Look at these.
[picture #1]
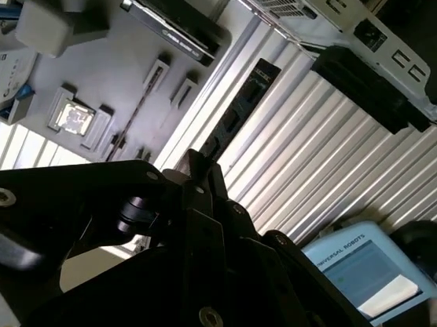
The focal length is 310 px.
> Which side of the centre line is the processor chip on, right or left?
left
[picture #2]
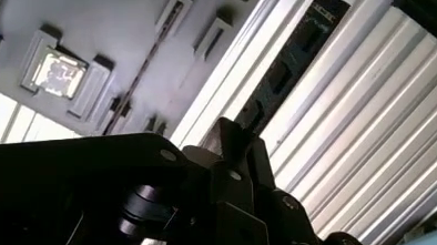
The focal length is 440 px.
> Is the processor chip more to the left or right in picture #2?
left
